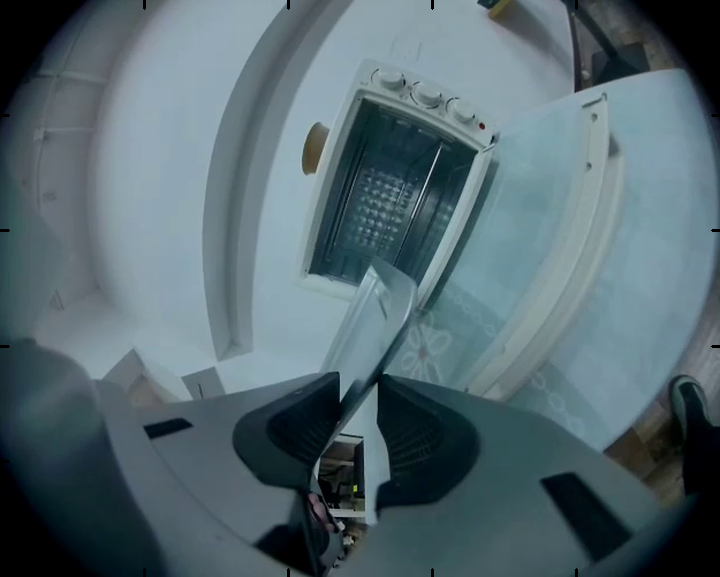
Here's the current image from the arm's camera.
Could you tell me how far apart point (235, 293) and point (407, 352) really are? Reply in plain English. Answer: Roughly 77.8 centimeters.
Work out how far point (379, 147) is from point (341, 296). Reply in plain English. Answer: It's about 36.4 centimeters.
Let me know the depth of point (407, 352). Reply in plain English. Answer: 32.6 centimeters from the camera.
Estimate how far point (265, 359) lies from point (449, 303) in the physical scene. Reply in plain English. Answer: I'd say 101.0 centimeters.
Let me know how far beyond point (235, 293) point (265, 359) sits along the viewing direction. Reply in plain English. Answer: 18.3 centimeters.
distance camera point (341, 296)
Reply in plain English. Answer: About 32.3 centimeters from the camera.
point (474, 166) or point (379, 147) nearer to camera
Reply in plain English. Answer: That's point (474, 166).
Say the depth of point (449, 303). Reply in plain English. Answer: 25.8 centimeters from the camera.
